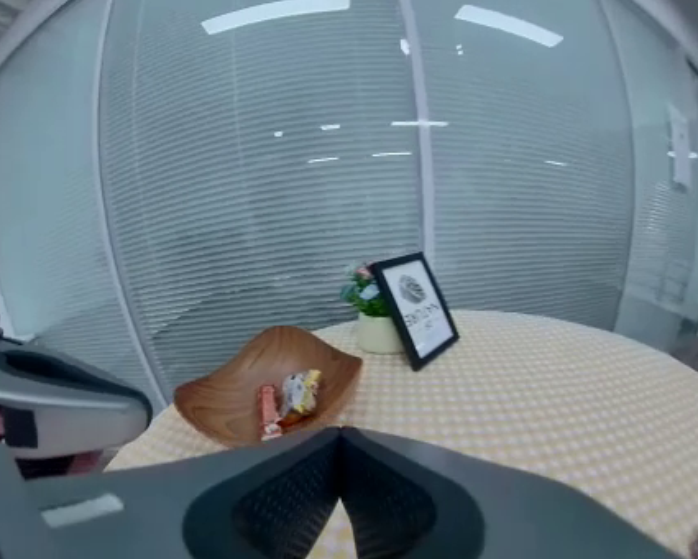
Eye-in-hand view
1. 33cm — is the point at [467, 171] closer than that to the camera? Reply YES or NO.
NO
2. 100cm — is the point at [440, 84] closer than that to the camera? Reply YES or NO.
YES
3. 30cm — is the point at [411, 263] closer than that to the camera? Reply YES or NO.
NO
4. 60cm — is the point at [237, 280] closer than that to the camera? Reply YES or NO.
NO
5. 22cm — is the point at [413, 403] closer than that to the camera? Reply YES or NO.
NO
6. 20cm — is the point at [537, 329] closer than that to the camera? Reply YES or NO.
NO
